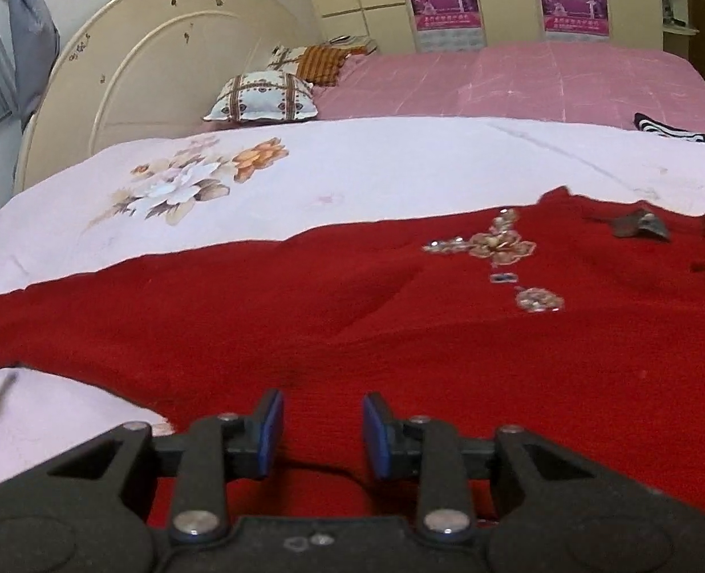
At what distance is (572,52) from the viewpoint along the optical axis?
1.322 m

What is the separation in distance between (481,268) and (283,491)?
162 millimetres

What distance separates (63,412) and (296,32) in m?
2.309

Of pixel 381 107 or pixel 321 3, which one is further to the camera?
pixel 321 3

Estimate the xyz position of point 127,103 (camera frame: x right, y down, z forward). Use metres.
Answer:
(-0.743, -0.625, 1.185)

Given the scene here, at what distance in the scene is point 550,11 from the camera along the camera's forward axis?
5.806ft

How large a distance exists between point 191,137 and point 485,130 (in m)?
0.416

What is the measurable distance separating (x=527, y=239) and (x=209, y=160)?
38.1 cm

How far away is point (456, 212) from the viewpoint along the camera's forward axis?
29.7 cm

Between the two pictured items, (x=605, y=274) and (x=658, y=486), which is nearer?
(x=658, y=486)

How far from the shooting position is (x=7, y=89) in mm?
850

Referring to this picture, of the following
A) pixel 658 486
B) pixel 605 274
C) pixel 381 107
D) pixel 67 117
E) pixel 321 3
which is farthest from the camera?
pixel 321 3

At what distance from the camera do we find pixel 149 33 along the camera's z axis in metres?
1.198

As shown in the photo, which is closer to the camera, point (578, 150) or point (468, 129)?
point (578, 150)

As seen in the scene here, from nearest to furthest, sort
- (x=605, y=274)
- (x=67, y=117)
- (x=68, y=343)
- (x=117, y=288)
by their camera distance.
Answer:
1. (x=605, y=274)
2. (x=68, y=343)
3. (x=117, y=288)
4. (x=67, y=117)

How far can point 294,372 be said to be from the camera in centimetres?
20.0

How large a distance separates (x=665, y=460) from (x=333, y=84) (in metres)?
1.780

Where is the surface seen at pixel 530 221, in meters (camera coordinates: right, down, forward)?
(0.117, -0.043, 0.259)

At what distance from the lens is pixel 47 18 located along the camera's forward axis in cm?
79.7

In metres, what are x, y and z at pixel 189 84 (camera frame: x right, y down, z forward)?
(-0.611, -0.782, 1.406)

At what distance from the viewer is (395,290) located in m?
0.237

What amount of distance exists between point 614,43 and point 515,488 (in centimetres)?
260.7

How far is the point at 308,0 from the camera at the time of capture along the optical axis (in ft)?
7.009
